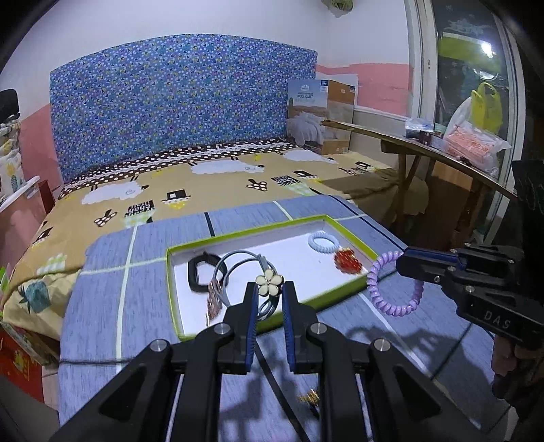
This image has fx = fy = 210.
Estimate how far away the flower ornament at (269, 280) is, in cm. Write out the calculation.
Actual span ≈ 1.7 cm
Edges: (263, 296), (273, 270)
Apparent span = sqrt((273 - 263)^2 + (296 - 270)^2) = 28 px
Distance from the camera = focal length * actual span / apparent span = 210 * 1.7 / 28 = 12.8 cm
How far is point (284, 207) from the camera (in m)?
0.454
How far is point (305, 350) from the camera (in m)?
0.069
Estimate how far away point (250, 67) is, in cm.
109.5
